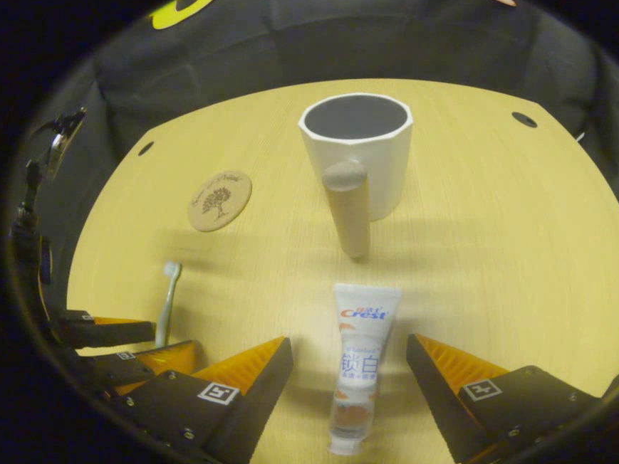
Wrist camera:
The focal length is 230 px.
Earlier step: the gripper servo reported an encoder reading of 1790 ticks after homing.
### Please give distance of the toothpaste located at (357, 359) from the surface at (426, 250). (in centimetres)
Approx. 11.1 cm

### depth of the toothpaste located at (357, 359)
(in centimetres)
Approx. 12.8 cm

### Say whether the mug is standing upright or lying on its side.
The mug is standing upright.

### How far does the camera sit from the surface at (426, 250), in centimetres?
Approx. 16.9 cm

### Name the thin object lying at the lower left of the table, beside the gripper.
It is a toothbrush.

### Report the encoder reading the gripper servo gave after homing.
1790 ticks

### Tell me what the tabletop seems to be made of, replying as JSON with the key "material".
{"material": "wood"}

